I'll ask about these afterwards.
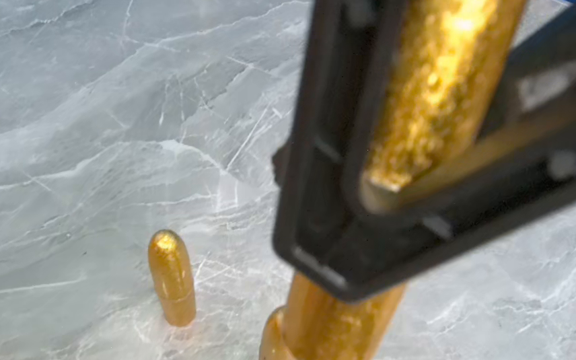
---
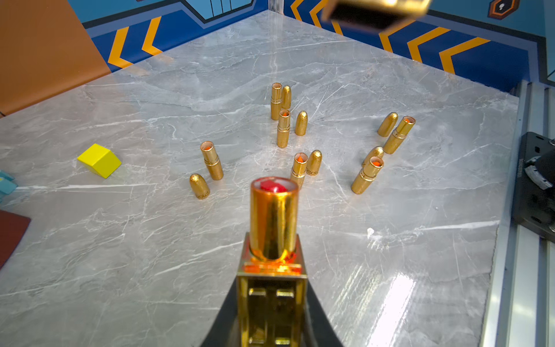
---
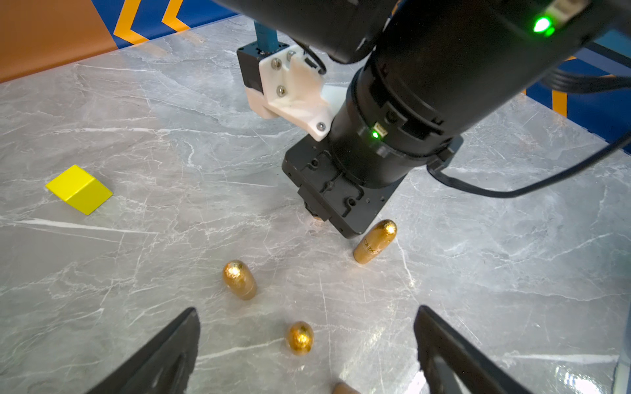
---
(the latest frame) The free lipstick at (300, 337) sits 13.1 centimeters from the camera.
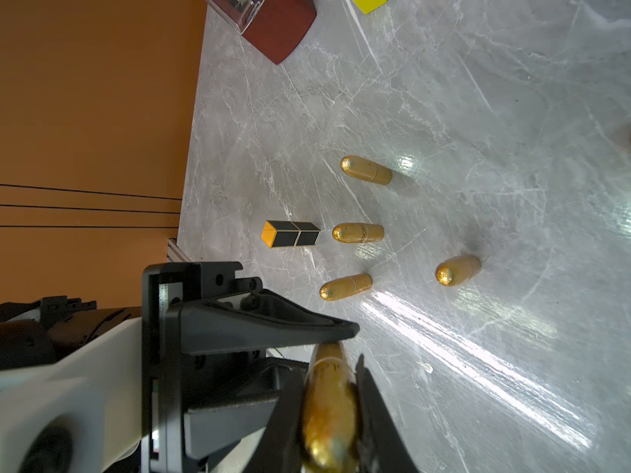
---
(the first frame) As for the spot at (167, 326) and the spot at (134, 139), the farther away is the spot at (134, 139).
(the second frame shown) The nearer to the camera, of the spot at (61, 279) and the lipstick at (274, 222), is the lipstick at (274, 222).
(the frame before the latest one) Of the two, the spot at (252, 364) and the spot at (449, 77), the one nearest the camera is the spot at (449, 77).
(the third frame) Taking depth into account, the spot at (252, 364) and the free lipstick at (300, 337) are 8.1 centimeters apart.
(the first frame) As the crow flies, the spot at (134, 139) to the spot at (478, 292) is 24.7 centimeters.
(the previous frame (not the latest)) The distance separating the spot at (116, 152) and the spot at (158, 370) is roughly 28.9 centimeters.
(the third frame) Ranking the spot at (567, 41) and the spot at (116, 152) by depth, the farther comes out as the spot at (116, 152).
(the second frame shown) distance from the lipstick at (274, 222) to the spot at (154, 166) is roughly 28.6 centimeters
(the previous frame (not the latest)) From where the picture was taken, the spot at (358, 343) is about 19.5 centimeters away.
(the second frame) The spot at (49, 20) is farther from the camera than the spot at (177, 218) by 11.2 centimeters.
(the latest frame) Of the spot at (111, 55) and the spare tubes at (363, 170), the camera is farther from the spot at (111, 55).
